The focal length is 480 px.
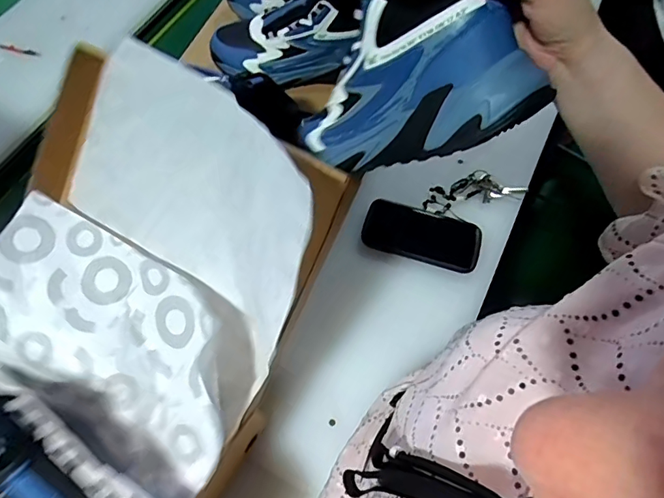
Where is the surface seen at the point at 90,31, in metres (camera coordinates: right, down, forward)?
(-0.448, -0.403, 0.891)

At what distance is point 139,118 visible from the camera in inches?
17.67

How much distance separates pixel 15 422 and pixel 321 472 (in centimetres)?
32.8

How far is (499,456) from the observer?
261 mm

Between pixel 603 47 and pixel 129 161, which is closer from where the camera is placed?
pixel 603 47

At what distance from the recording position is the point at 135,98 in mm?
446

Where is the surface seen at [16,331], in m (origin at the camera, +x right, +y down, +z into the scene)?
(-0.289, 0.076, 0.440)

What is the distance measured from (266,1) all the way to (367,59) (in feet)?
1.519

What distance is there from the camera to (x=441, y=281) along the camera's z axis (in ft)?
2.268

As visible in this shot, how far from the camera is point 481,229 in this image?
0.709 m

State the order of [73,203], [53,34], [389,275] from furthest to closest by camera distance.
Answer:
[53,34], [389,275], [73,203]

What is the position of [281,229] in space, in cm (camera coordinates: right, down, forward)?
(-3.9, -1.5, 36.6)

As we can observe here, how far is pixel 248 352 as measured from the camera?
0.452 meters

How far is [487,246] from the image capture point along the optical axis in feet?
2.276

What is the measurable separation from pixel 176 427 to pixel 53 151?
0.305 m

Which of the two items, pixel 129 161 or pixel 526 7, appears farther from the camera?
pixel 129 161

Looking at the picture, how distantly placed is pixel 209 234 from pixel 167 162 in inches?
3.05

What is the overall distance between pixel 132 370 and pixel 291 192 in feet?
0.806

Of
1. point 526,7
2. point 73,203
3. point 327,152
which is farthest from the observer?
point 73,203

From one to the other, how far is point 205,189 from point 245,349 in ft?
0.502

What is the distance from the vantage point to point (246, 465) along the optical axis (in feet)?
1.822

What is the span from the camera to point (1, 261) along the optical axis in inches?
17.96
